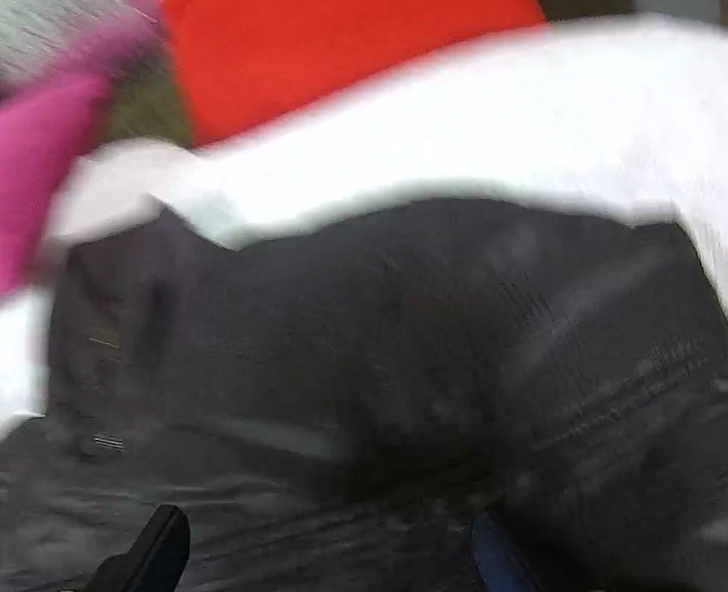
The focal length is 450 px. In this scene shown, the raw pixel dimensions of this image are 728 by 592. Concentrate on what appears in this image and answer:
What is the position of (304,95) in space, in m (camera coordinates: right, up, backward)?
(-0.053, 0.199, -0.407)

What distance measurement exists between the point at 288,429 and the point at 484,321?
0.08 m

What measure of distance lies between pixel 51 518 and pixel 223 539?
0.490 ft

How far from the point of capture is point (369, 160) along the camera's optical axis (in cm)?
28.6

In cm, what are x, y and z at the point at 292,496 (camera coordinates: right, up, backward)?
(-2.5, -7.1, -14.8)

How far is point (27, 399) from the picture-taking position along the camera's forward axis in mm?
326

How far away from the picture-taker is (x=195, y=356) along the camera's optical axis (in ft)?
0.71

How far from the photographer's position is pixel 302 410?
0.551 feet

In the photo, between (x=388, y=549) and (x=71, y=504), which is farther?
(x=71, y=504)

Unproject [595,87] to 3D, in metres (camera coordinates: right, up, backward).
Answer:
(0.162, 0.154, -0.262)

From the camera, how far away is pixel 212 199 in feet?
1.11

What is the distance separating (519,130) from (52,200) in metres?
0.40

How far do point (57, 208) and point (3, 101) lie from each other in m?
0.47

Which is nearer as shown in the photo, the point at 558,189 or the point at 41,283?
the point at 558,189

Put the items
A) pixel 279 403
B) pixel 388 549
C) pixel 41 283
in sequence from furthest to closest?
pixel 41 283 → pixel 279 403 → pixel 388 549

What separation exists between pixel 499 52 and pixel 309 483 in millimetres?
372

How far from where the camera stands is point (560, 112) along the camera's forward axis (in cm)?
25.6

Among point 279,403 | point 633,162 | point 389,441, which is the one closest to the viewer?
point 389,441

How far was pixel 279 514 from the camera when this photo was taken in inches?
5.74

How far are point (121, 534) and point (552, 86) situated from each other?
1.255 feet

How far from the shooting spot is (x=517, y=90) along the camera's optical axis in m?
0.29

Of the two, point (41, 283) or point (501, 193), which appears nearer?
point (501, 193)

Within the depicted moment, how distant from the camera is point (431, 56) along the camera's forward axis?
0.39m
